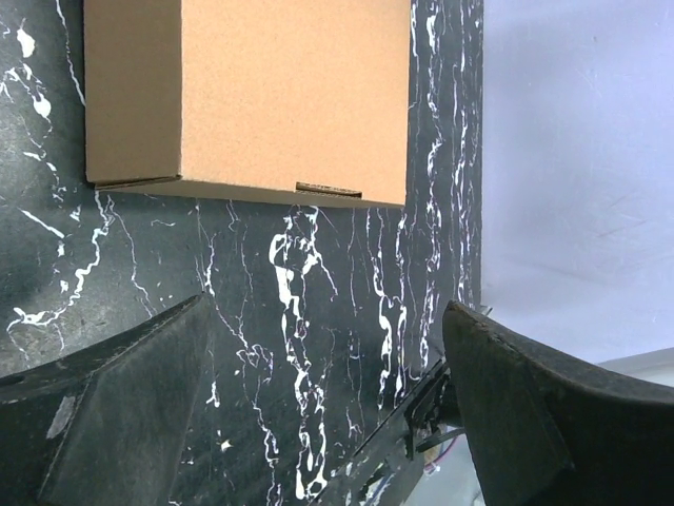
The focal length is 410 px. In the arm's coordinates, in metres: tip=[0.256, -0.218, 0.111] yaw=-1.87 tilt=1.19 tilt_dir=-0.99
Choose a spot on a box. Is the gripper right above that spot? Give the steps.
Box: at (253, 95)
Spot straight below the gripper: (158, 286)
Error right in the picture: about 0.000 m
Error up in the picture: about 0.081 m
Picture right, in the arm's axes = (cos(yaw), sin(yaw)) = (cos(-1.87), sin(-1.87)) = (-0.295, -0.956)
Picture up, in the arm's axes = (-sin(yaw), cos(yaw)) = (0.956, -0.295)
Move = error right * picture right + error up * picture up = 0.000 * (-0.295, -0.956) + 0.081 * (0.956, -0.295) = (0.077, -0.024) m
New position = tip + move = (0.256, -0.218) + (0.077, -0.024) = (0.333, -0.242) m
Length of the move = sqrt(0.077^2 + (-0.024)^2) = 0.081 m
Lined up (within 0.02 m)? 0.081 >= 0.02, so no
